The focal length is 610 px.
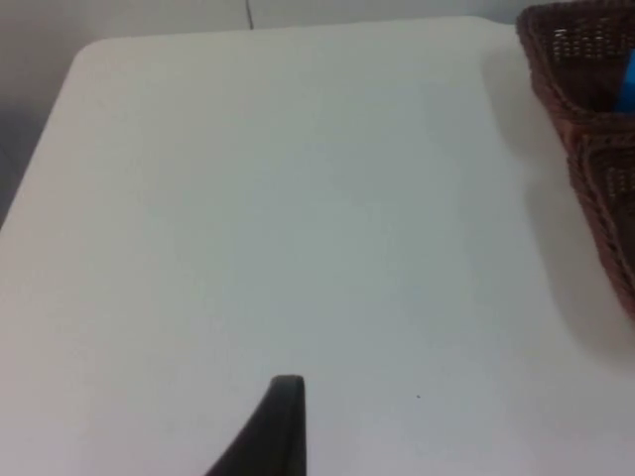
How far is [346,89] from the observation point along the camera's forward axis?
0.67 meters

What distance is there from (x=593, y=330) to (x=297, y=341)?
221 millimetres

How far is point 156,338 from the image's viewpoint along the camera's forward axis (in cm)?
47.4

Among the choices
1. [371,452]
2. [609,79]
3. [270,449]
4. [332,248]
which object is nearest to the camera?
[270,449]

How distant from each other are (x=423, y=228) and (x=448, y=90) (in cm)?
20.2

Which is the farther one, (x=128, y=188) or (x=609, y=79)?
(x=609, y=79)

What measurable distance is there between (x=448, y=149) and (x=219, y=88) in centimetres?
26.7

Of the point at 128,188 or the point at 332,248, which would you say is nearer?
the point at 332,248

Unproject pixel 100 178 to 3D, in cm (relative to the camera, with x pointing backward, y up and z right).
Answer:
(-59.7, 6.9, -21.5)

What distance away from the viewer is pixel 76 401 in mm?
444

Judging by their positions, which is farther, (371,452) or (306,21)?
(306,21)

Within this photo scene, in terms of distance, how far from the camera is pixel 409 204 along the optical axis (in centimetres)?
55.0

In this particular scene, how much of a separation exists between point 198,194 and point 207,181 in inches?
0.71

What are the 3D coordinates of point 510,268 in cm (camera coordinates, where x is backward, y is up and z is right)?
(-49.7, -1.5, 15.4)

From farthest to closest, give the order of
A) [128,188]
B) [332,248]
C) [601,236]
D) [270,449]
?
[128,188] → [332,248] → [601,236] → [270,449]

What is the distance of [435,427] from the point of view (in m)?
0.41

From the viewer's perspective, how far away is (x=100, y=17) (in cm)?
74.2

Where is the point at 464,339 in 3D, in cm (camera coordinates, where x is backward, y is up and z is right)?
(-45.6, -6.8, 10.8)

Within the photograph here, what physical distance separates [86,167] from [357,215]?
27.9 centimetres

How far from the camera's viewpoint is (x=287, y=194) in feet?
1.86

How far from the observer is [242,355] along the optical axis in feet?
1.51

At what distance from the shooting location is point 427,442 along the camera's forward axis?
16.06 inches

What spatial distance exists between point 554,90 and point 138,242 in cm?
38.4
